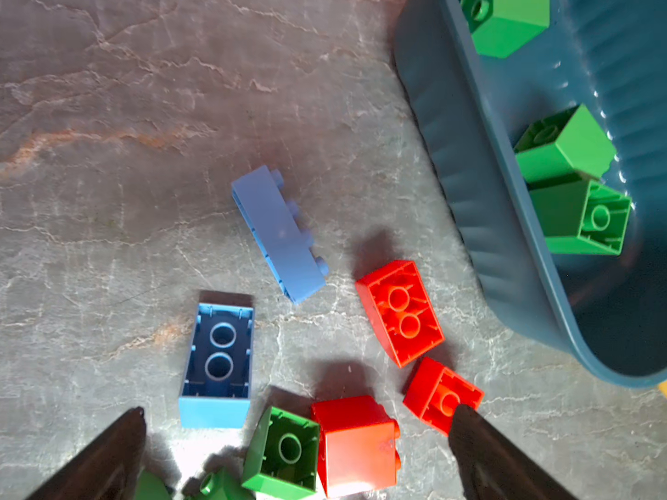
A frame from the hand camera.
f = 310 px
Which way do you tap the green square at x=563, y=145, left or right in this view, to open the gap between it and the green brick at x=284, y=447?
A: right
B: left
A
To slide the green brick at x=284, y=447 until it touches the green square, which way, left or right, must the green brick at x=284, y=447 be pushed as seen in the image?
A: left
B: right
B
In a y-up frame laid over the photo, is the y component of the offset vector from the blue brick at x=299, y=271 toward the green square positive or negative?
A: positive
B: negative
A
